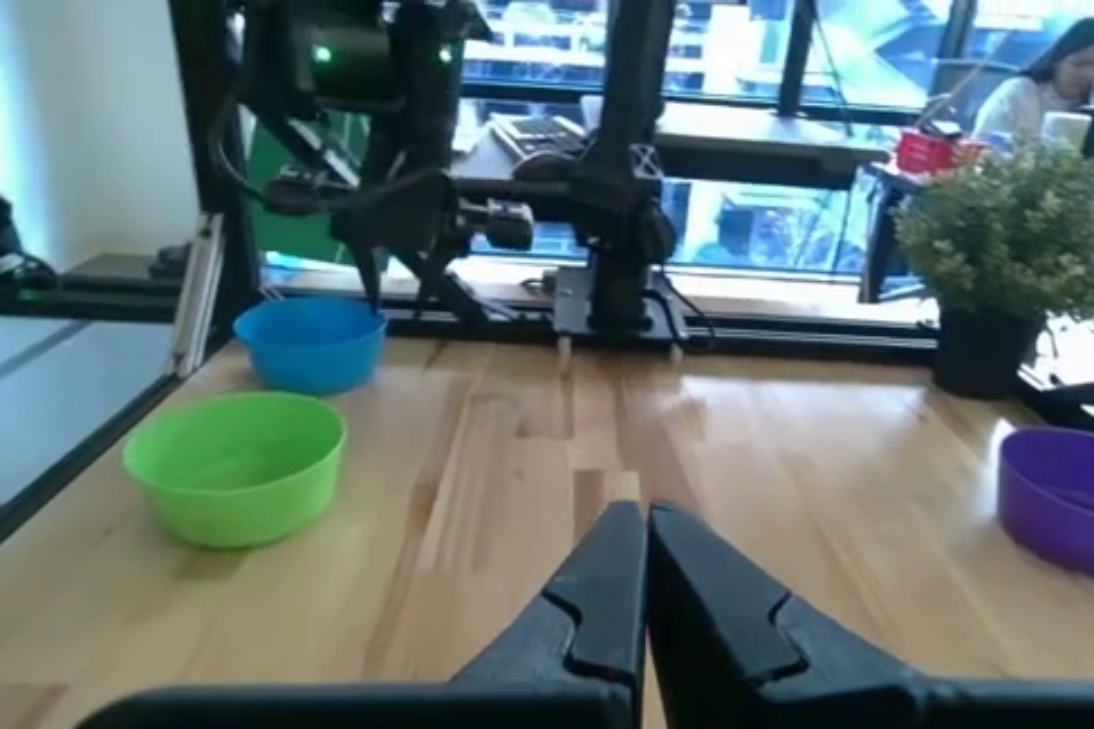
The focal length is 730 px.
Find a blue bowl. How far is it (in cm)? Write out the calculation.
Pixel: (306, 360)
Edges: (245, 345), (382, 345)
Span in the image = 382 − 245 = 137 px
Actual span ≈ 10.2 cm
Depth = focal length × actual span / span in the image = 730 × 10.2 / 137 = 54.4 cm
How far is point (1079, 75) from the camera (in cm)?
253.2
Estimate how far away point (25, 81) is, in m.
3.13
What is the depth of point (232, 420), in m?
0.46
